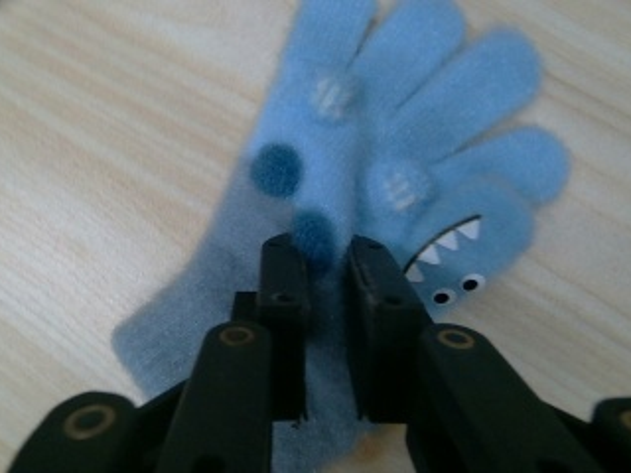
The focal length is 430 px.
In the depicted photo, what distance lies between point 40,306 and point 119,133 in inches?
2.13

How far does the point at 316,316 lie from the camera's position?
0.094m

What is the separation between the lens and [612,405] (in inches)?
2.28

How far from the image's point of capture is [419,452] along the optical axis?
69 millimetres

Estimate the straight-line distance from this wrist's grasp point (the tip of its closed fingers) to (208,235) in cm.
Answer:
2.9

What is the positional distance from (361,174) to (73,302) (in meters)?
0.086

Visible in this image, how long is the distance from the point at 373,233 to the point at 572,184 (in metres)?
0.058

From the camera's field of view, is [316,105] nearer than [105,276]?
Yes

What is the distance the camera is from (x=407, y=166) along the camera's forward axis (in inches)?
3.74

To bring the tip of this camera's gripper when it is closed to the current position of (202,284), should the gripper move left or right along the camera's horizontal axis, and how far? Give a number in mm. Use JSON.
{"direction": "left", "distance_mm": 27}

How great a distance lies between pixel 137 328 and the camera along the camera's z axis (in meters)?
0.114

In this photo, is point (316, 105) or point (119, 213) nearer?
point (316, 105)

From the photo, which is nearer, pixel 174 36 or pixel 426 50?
pixel 426 50

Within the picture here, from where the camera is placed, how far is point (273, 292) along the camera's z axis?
0.075 m

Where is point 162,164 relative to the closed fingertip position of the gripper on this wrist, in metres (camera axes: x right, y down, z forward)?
(-0.041, -0.027, 0.003)

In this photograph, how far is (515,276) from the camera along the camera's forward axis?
0.375 ft

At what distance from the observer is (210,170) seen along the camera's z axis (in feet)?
0.380

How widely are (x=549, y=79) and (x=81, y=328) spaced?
14.2 centimetres

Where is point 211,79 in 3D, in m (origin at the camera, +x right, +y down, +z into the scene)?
(-0.029, -0.044, 0.117)

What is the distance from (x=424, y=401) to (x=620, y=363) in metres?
0.075

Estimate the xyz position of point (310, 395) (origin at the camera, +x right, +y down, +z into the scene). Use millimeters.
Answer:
(-1, 34, 93)

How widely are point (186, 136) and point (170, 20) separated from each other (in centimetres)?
3.4

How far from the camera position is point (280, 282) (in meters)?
0.078

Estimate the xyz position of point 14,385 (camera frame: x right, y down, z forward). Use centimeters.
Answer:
(-8.5, 4.2, 11.4)

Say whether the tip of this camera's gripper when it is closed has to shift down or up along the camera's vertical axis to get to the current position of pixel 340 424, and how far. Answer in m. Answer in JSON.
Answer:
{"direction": "down", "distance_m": 0.034}
